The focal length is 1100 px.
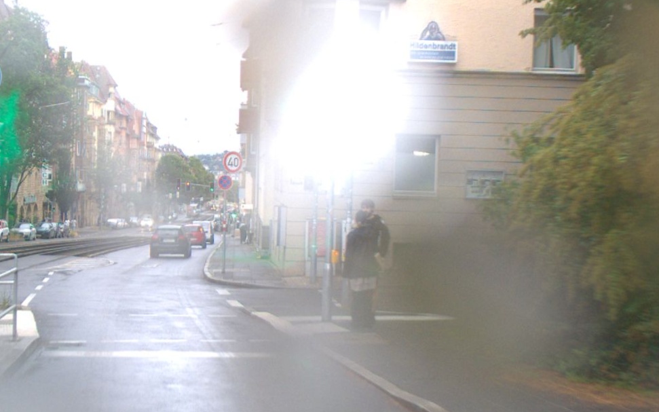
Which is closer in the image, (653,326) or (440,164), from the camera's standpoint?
(653,326)

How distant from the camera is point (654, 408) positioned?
900cm

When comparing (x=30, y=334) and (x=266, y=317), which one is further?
(x=266, y=317)

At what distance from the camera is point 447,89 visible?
2950 centimetres

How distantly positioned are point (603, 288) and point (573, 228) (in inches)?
46.4

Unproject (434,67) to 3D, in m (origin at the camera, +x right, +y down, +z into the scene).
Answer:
(2.73, -3.47, 29.38)

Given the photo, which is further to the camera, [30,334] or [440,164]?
[440,164]

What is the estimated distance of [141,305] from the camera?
19887 mm

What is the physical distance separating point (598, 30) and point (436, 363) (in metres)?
10.3

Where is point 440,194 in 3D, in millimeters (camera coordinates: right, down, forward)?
(2923, -279, 29594)

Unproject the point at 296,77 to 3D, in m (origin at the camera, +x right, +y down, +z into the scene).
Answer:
(-0.87, -3.24, 29.04)

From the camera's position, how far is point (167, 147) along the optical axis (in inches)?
1207

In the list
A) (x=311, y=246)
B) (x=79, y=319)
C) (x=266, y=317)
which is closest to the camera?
(x=79, y=319)

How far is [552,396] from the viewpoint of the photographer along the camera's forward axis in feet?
31.9

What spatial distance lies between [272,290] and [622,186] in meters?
14.7

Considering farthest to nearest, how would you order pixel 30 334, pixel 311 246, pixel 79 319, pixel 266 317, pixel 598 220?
pixel 311 246
pixel 266 317
pixel 79 319
pixel 30 334
pixel 598 220

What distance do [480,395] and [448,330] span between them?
6.06m

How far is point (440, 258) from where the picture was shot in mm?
29653

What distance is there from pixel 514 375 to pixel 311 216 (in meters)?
18.0

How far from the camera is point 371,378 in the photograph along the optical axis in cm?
1123

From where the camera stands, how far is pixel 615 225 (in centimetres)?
1085

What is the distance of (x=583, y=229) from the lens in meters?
10.7

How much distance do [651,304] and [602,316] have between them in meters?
0.78
